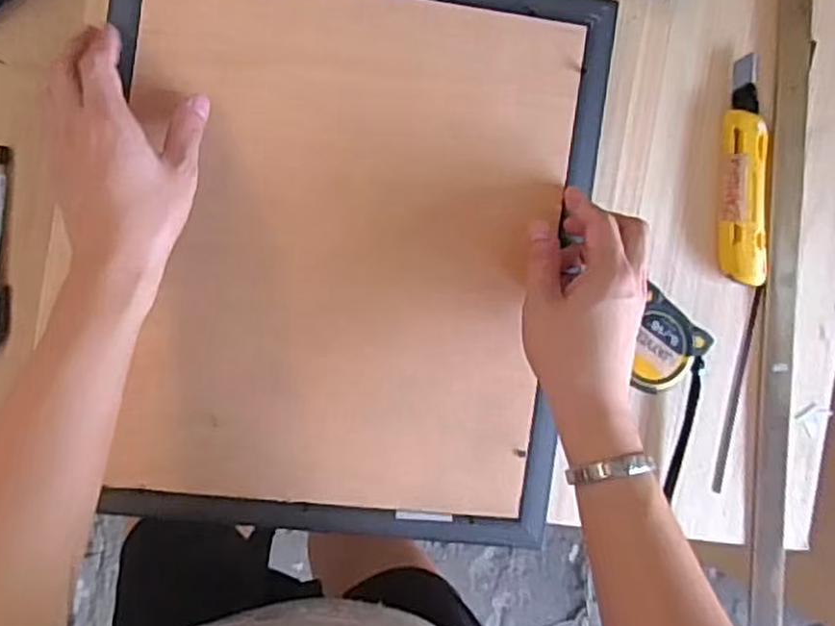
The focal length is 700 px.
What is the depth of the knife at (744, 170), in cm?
51.8
